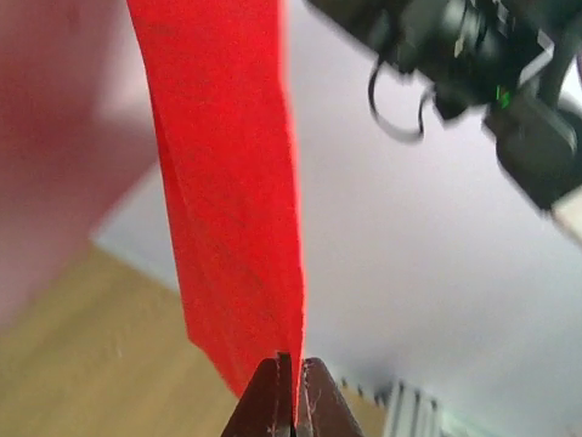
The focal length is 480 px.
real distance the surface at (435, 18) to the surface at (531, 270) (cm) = 51.7
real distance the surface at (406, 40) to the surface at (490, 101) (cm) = 9.8
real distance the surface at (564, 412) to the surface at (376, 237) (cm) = 40.0
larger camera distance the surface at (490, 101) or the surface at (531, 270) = surface at (531, 270)
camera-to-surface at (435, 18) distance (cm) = 24.8
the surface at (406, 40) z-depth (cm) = 25.0
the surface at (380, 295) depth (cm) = 75.8
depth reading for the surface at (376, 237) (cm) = 72.0
